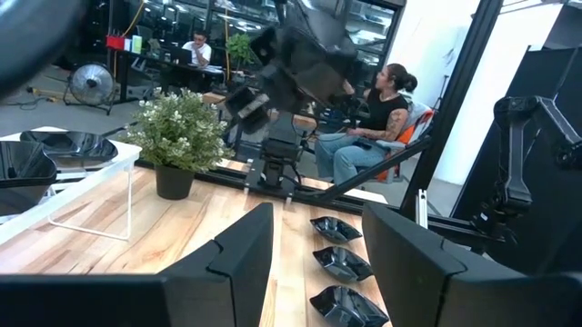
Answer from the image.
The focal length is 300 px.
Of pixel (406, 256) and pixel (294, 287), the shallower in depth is pixel (406, 256).
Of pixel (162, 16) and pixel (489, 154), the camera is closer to pixel (489, 154).
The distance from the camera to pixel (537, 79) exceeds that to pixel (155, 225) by 162.3 centimeters.
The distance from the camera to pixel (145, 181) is 66.5 centimeters.
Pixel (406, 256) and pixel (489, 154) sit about 287.1 centimeters from each other.
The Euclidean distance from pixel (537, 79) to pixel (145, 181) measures 268.4 centimeters.
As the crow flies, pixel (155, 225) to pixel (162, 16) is 388.1 centimeters.
